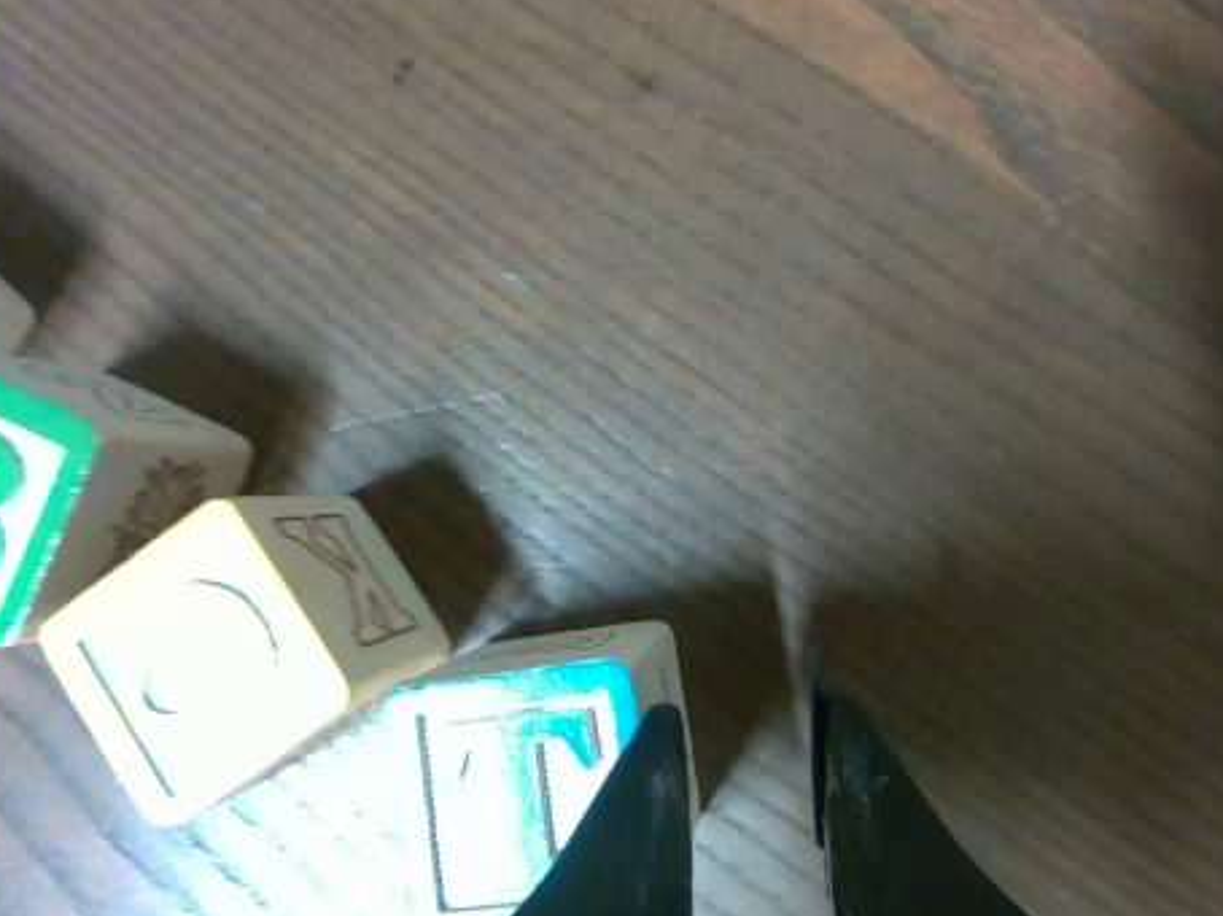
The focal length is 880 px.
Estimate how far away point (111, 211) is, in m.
0.14
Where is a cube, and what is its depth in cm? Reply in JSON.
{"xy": [47, 464], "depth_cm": 10.5}
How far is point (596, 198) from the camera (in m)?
0.13
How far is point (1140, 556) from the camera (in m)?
0.12
